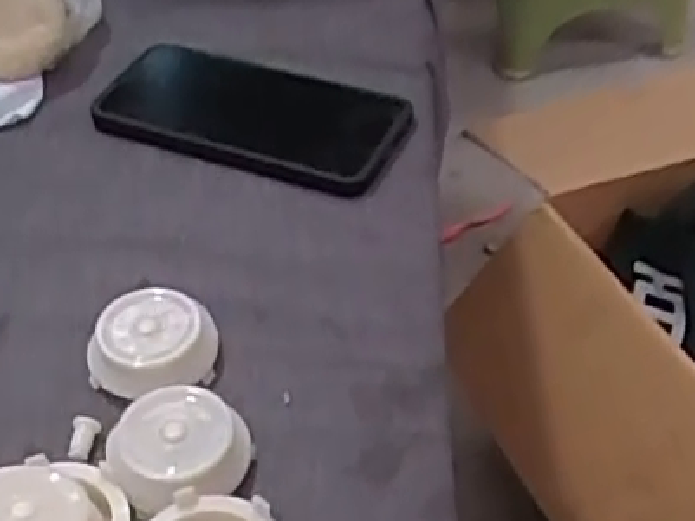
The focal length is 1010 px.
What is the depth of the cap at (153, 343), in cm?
42.0
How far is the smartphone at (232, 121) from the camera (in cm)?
53.6
